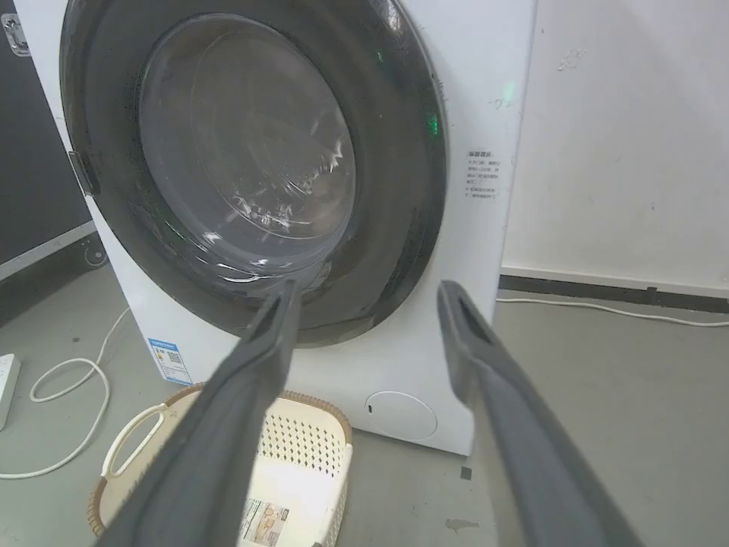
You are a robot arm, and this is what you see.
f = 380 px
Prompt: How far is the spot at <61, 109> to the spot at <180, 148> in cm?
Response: 16.8 centimeters

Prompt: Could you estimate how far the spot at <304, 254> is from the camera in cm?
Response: 52.6 centimeters

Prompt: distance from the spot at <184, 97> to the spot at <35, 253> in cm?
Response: 95.0 centimeters

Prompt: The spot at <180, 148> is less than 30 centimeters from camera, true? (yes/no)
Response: no

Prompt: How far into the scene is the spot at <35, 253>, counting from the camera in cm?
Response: 103.8 centimeters

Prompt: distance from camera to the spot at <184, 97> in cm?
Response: 45.7 centimeters

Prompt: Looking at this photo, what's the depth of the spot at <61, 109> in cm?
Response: 48.5 centimeters

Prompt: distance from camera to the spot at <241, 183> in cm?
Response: 51.6 centimeters

